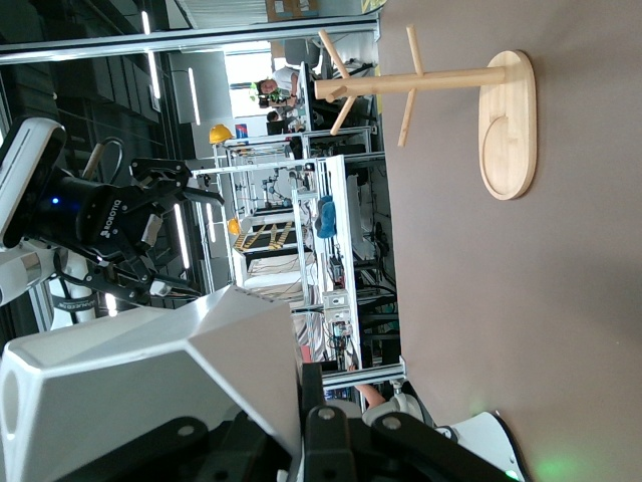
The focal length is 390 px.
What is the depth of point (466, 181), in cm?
77.7
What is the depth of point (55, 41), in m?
1.15
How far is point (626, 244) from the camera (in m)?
0.42
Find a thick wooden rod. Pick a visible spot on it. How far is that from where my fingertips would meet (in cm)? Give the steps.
Where the fingertips would meet: at (297, 384), depth: about 16.4 cm
Thick wooden rod: at (489, 75), depth: about 58.2 cm
Ahead = object depth - fingertip depth = 58.2 - 16.4 = 41.8 cm
Right of the fingertips: about 26.1 cm
Down from the fingertips: about -31.2 cm
Total distance = sqrt(ahead^2 + right^2 + down^2) = sqrt(41.8^2 + 26.1^2 + (-31.2)^2) = 58.3 cm
